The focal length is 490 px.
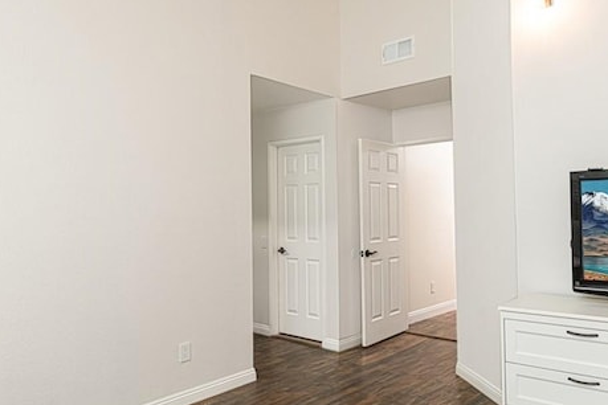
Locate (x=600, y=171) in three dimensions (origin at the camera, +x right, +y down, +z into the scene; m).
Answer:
(1.47, -0.15, 2.30)

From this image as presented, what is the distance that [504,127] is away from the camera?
3022 mm

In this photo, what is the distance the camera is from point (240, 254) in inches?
146

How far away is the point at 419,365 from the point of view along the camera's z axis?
3.92 meters

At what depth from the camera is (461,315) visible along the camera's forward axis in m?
3.55

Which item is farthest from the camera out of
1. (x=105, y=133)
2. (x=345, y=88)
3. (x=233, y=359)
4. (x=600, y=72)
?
(x=345, y=88)

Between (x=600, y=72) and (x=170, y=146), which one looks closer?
(x=600, y=72)

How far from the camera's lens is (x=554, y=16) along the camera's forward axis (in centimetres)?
276

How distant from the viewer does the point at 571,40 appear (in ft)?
8.83

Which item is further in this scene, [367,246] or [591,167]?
[367,246]

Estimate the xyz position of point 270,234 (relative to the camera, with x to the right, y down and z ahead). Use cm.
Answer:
(-34, 34, 517)

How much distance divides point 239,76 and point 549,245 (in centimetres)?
247

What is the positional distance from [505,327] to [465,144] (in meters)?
1.52

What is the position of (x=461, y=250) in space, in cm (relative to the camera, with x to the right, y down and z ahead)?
(116, 36, 351)

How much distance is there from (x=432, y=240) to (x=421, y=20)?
2709 millimetres

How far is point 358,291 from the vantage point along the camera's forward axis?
463cm

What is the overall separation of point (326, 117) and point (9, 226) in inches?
106

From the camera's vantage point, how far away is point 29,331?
2.72 metres

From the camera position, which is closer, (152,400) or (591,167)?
(591,167)

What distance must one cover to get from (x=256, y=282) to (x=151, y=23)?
290 centimetres

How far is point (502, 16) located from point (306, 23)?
5.95ft

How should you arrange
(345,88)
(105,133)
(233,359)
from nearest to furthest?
(105,133) → (233,359) → (345,88)

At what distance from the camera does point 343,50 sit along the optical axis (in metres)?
4.59
